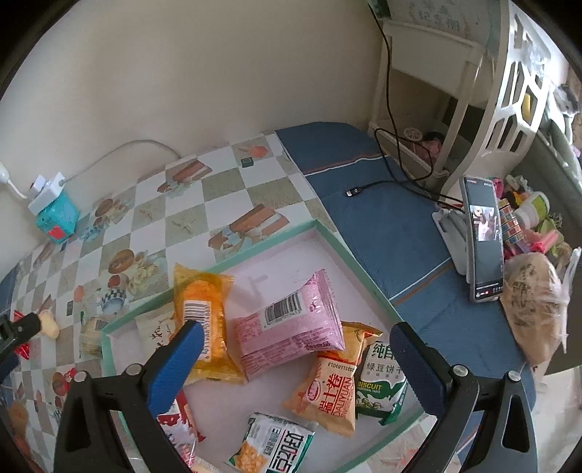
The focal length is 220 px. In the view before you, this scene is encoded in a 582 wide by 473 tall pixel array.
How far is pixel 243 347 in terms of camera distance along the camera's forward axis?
17.0 cm

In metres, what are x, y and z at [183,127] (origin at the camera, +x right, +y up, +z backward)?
(-0.207, 0.239, -0.328)

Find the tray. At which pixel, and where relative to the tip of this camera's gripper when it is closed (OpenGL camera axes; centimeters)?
(342, 247), offset (4.8, 4.5, -9.9)

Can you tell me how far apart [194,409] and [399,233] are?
0.317 meters

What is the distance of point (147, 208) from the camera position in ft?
0.996

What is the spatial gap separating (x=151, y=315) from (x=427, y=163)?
508 millimetres

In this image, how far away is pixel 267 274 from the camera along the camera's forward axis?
240 mm

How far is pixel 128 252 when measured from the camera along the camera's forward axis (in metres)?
0.259

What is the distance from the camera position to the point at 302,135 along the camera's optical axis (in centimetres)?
39.9

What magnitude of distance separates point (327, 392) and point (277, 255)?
155 millimetres

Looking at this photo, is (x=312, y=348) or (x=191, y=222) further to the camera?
(x=191, y=222)

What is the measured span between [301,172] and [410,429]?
370 millimetres

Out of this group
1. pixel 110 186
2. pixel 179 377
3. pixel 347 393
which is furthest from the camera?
pixel 110 186

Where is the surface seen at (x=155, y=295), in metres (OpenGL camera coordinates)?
(-0.168, -0.047, -0.227)

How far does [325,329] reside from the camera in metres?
0.156

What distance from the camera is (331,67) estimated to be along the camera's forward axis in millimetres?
330

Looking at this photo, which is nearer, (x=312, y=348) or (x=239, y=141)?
(x=312, y=348)

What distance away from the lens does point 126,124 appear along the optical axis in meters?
0.260
